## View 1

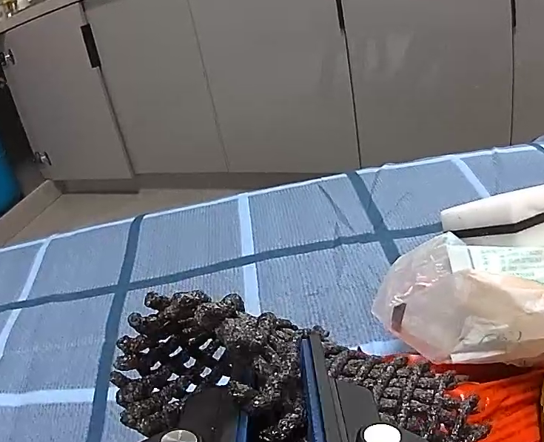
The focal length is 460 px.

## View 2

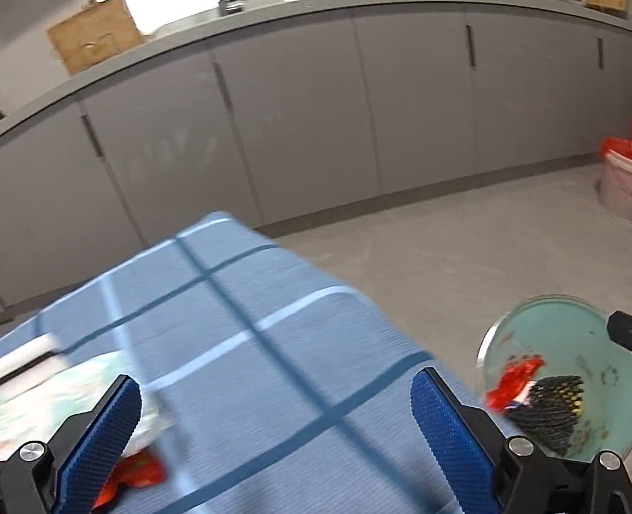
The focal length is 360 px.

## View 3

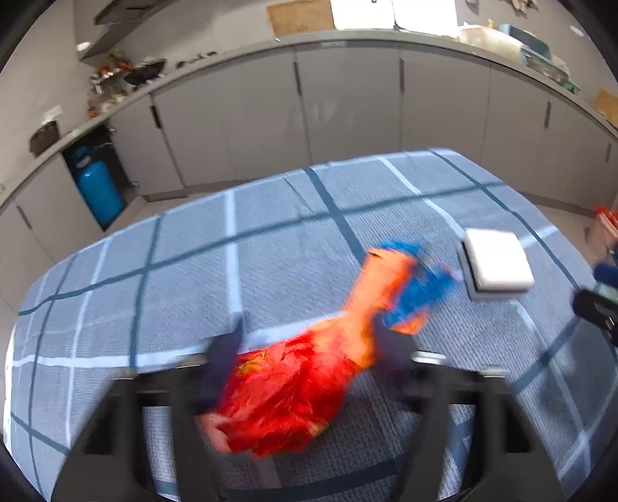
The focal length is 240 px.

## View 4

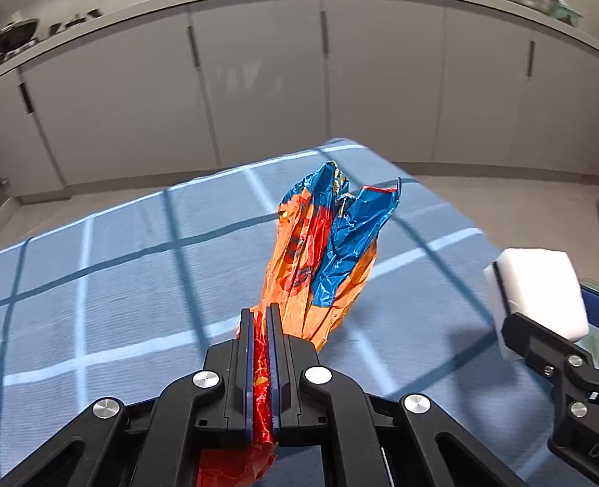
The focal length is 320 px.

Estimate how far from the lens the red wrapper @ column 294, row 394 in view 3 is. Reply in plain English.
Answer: About 8.9 centimetres.
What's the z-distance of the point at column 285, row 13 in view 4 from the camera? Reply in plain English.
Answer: About 81.8 centimetres.
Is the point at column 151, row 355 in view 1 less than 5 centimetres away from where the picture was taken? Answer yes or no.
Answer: no
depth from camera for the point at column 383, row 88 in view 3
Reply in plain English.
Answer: It's roughly 76.9 centimetres from the lens.
